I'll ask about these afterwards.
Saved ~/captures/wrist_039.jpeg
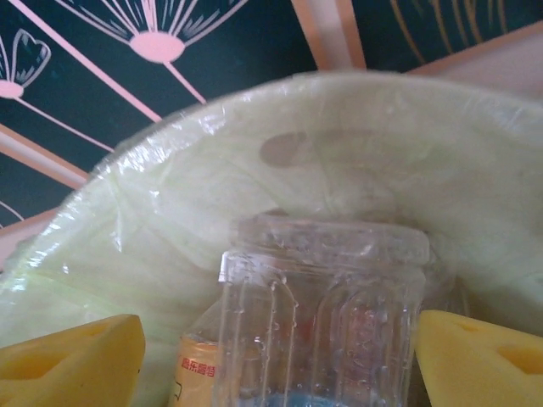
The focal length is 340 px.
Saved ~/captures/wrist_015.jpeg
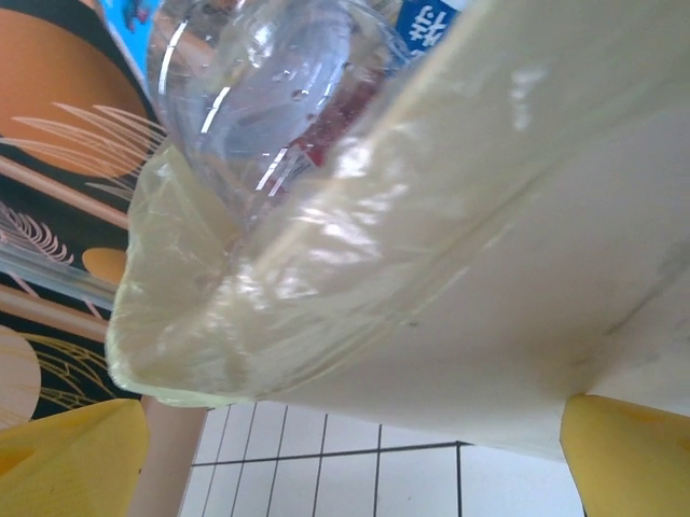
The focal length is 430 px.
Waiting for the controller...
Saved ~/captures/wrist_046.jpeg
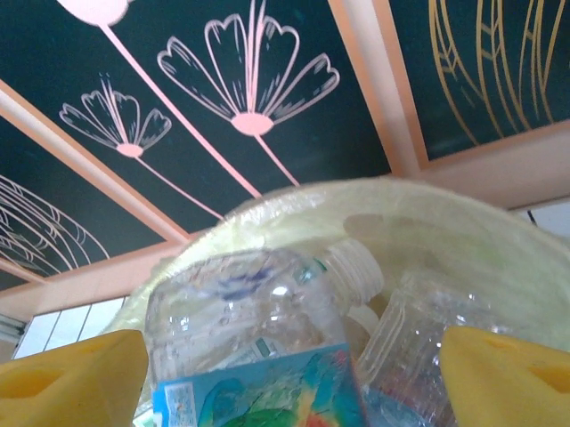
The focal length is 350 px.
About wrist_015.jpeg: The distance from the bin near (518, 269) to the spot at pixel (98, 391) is 36 inches.
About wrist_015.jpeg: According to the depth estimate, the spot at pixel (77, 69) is 18 inches from the camera.
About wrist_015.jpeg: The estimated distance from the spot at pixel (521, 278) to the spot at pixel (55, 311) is 37 inches.
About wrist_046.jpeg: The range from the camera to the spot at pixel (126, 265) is 24 inches.
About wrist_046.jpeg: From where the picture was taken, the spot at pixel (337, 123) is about 14 inches away.
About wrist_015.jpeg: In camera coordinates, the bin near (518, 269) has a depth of 3 inches.
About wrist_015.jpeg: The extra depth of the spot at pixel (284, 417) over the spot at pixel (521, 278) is 21 inches.
